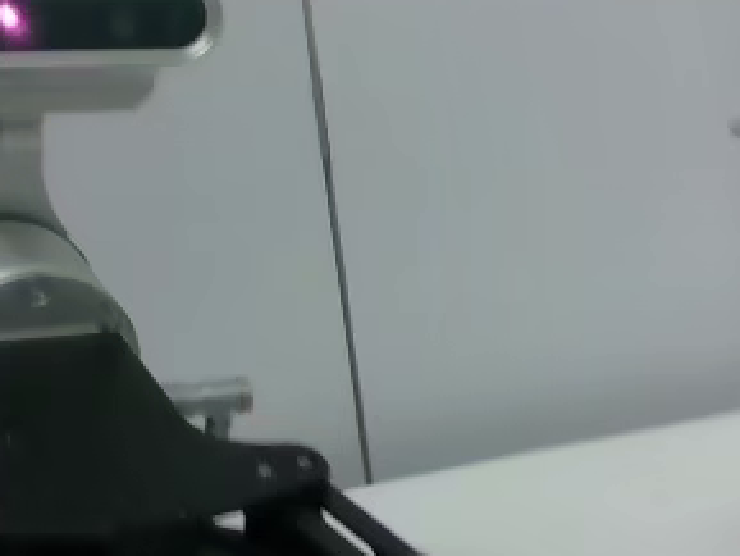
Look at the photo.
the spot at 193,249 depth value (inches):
32
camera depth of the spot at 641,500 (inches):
29
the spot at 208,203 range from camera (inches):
32
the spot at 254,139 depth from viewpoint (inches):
32
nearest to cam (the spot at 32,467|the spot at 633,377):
spot at 32,467
